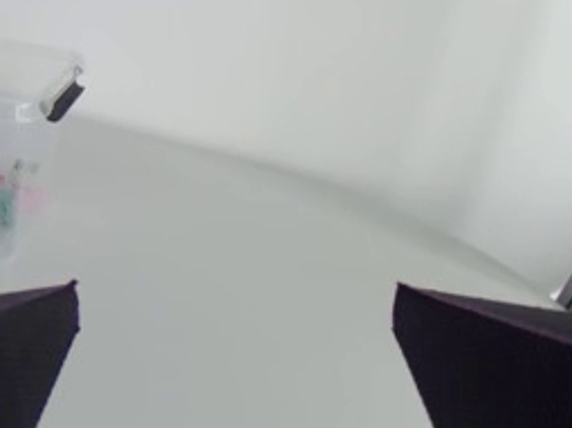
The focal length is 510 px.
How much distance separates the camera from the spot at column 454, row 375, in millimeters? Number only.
84
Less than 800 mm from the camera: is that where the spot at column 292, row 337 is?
yes
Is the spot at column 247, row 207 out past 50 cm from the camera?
yes
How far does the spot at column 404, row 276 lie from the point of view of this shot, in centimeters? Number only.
64.7
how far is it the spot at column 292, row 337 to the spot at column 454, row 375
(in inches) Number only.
16.5
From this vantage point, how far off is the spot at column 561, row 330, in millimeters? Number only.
62
